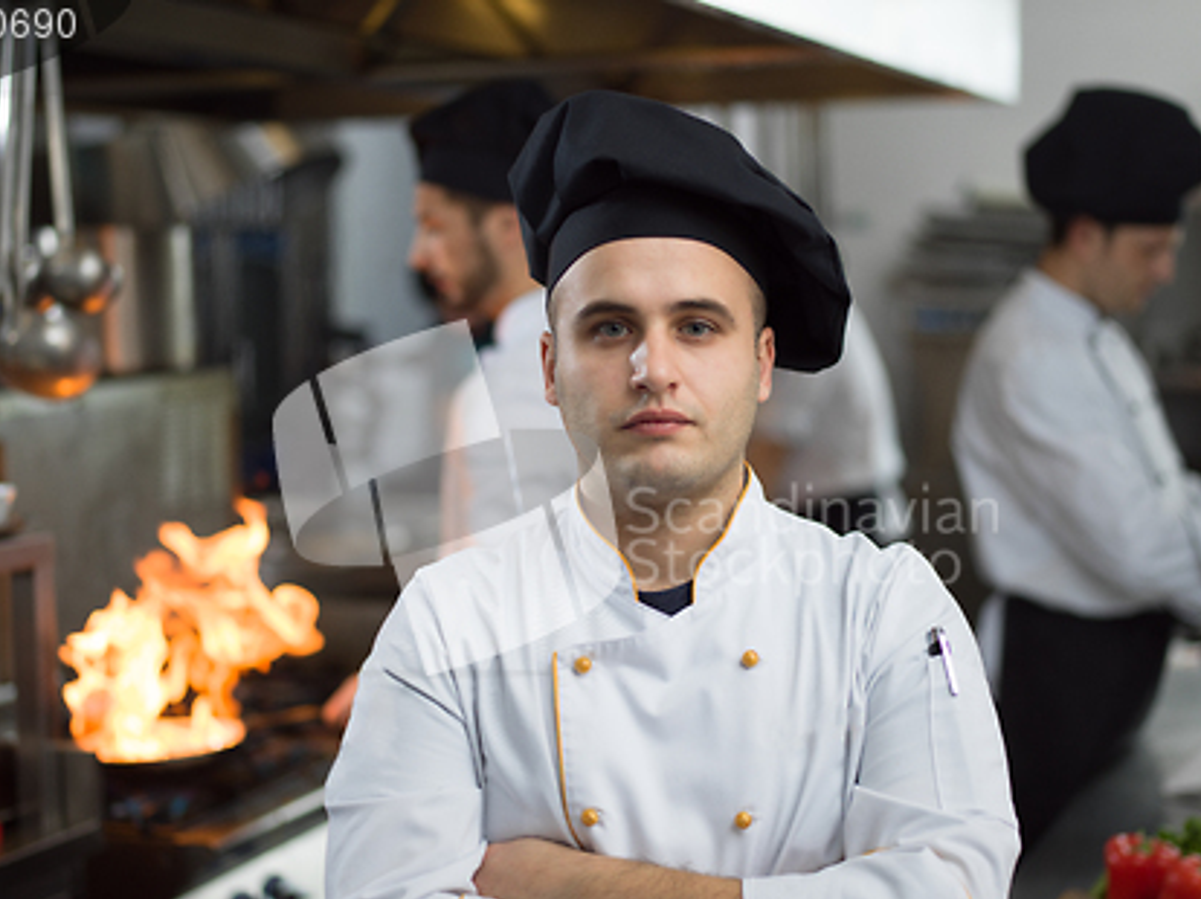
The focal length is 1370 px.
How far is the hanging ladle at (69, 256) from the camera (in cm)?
154.6
